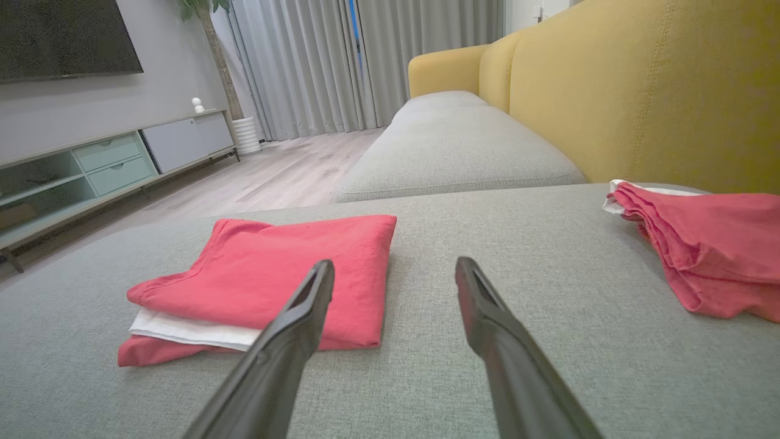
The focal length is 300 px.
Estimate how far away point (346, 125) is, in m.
3.673
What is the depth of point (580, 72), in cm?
65.6
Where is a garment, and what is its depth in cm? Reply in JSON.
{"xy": [286, 267], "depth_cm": 24.9}
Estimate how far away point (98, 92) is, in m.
1.972
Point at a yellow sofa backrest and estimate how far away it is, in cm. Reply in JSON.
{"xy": [639, 91], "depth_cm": 47.8}
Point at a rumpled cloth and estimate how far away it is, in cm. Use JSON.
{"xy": [713, 244], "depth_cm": 20.8}
